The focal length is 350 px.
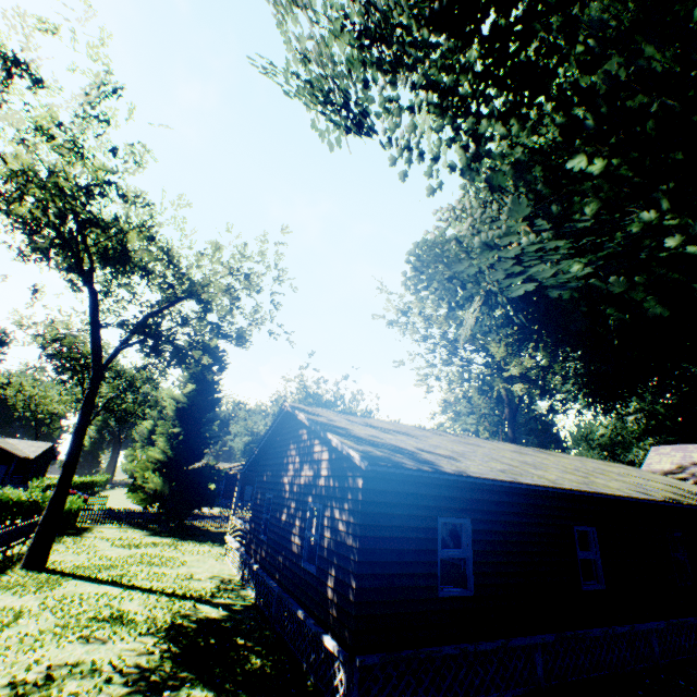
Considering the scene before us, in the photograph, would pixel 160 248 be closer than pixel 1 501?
Yes

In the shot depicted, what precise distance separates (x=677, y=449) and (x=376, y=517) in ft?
148

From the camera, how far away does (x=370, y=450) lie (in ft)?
24.8

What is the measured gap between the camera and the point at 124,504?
42.9m

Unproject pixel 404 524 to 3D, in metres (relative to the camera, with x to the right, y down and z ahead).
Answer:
(1.26, 3.96, 7.84)

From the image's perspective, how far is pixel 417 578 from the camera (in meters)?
7.59

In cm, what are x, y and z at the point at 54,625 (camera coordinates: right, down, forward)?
(-774, 731, 919)

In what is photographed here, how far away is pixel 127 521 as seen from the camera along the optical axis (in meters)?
28.6

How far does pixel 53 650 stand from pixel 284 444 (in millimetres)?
7759

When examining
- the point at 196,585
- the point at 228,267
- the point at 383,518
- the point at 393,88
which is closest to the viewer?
the point at 383,518

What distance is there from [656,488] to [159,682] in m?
16.3

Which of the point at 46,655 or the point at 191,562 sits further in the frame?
the point at 191,562

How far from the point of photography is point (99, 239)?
19156mm

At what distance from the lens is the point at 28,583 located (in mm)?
12078

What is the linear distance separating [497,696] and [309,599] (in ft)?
15.0

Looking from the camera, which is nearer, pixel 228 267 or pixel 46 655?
pixel 46 655

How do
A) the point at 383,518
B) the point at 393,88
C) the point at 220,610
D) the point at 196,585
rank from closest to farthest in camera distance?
the point at 383,518 → the point at 393,88 → the point at 220,610 → the point at 196,585

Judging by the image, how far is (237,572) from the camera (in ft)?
51.6

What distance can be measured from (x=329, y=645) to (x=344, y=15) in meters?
13.7

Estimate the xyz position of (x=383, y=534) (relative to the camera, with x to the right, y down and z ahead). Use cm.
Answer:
(77, 403, 756)

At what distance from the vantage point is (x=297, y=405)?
12.5 m

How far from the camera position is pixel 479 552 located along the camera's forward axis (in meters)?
8.50

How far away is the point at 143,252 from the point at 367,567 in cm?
1752
